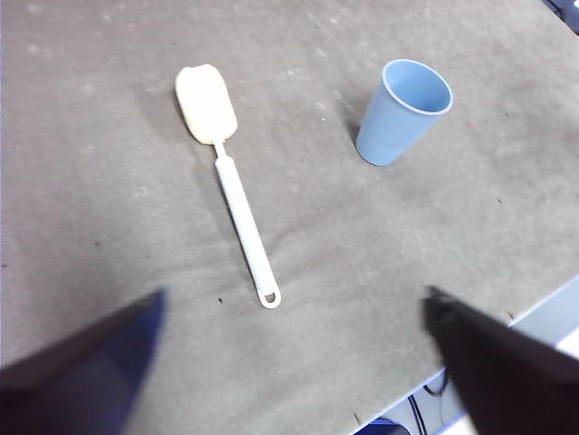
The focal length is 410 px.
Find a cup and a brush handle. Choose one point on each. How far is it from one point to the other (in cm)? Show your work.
Cup: at (412, 94), depth: about 47.2 cm
Brush handle: at (266, 285), depth: about 38.4 cm
Difference in the image plane: about 26.1 cm
Depth difference = 47.2 - 38.4 = 8.8 cm
Straight-line distance = sqrt(difference in the image plane^2 + depth difference^2) = sqrt(26.1^2 + 8.8^2) = 27.5 cm
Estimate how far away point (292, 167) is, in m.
0.479
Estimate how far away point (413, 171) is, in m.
0.528
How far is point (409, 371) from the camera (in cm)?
39.0
